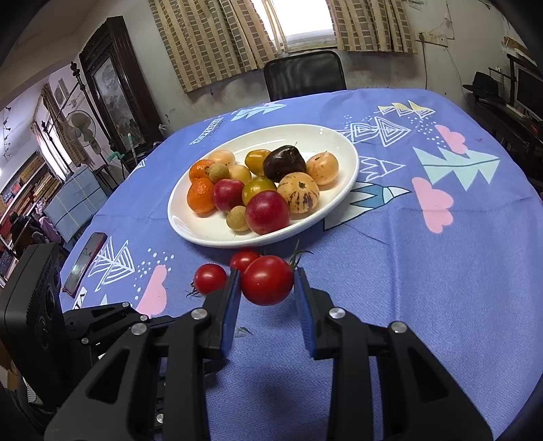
Q1. Which is the far one, the spot at pixel (219, 104) or the blue patterned cloth at (424, 271)?
A1. spot at pixel (219, 104)

Q2. Depth of the spot at pixel (389, 61) from the viewer? (in m)
A2. 0.806

Q3. depth check: the spot at pixel (290, 243) vs the spot at pixel (333, 265), which is farther
A3. spot at pixel (290, 243)

Q4. Distance from camera to the spot at pixel (301, 389): does it exceed 0.061m? Yes or no?
A4. yes

Q5. Could you estimate how far the spot at pixel (228, 130) is from the camera? (in m)
A5. 0.480

Q6. What's the distance from my viewpoint to the spot at pixel (246, 309)? (in m)
A6. 0.164

